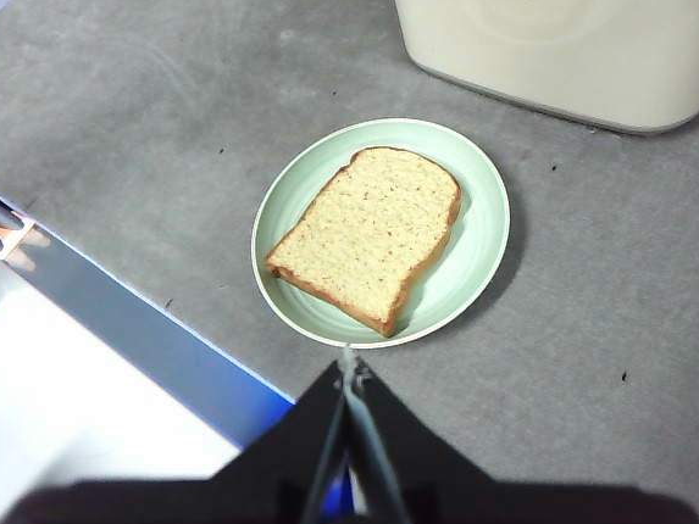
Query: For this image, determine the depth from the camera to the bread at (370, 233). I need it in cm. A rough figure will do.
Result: Its depth is about 41 centimeters.
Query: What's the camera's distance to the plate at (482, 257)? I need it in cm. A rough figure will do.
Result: Estimated at 40 centimeters.
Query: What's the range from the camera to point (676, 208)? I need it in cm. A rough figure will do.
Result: Around 38 centimeters.
